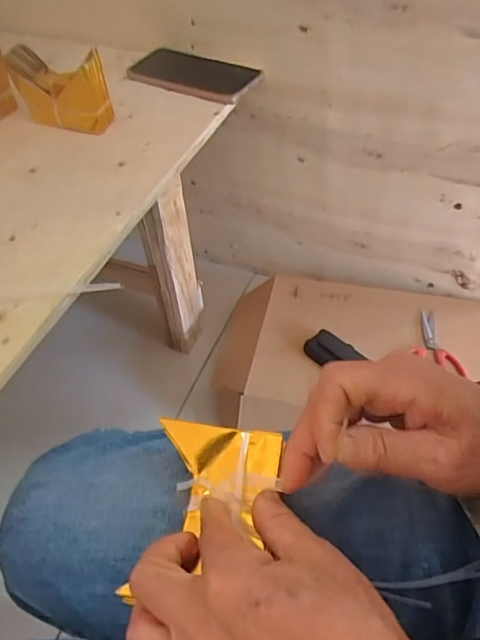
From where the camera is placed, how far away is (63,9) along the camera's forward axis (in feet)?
2.391

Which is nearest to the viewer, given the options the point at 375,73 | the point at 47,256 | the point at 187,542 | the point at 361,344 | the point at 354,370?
the point at 354,370

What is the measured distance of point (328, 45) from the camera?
603mm

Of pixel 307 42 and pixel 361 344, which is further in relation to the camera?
pixel 361 344

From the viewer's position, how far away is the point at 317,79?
639 millimetres

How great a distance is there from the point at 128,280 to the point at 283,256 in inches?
11.15

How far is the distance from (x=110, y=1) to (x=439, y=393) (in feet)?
2.258

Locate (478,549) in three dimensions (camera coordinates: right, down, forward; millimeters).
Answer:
(131, 126, 275)

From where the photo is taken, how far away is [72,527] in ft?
1.000

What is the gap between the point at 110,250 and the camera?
1.491 ft

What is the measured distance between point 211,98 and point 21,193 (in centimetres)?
24.5

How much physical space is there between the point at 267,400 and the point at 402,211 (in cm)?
34.4

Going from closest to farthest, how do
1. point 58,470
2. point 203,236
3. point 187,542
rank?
point 187,542 → point 58,470 → point 203,236

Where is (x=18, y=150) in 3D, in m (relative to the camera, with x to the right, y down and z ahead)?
(-0.241, -0.184, 0.561)

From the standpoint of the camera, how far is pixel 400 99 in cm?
62.3

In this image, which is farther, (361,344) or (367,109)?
(361,344)

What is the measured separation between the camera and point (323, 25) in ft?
1.925

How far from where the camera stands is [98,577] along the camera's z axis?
0.297 metres

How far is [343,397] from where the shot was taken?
0.236 m

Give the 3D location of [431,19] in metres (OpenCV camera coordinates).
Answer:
(0.204, -0.319, 0.548)

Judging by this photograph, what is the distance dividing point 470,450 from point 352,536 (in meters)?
0.098

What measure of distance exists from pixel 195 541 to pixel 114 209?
328 mm
